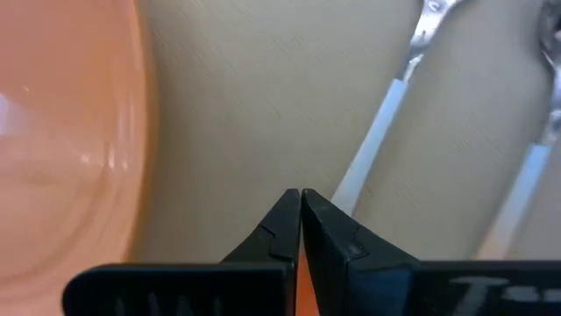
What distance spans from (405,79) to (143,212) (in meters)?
0.13

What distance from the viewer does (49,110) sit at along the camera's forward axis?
0.424ft

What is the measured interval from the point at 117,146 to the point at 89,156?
14 mm

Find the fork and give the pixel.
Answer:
(378, 132)

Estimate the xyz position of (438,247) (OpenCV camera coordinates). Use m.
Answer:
(0.065, 0.036, 0.115)

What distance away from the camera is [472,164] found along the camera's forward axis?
10.9 centimetres

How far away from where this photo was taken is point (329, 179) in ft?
0.39

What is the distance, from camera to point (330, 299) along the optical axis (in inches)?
2.85

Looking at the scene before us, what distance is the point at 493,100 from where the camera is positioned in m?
0.11

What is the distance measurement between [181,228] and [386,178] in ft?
0.31

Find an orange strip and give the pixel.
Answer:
[299, 285]

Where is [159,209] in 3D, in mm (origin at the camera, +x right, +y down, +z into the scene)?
(-58, 24, 136)

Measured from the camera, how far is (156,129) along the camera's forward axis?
5.17 inches

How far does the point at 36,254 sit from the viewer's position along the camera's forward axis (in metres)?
0.13

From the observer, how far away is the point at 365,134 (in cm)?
11.5

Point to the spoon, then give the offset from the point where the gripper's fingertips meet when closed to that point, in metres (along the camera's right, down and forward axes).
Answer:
(526, 179), offset (0.082, -0.011, -0.004)

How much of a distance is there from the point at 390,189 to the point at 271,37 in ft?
0.27
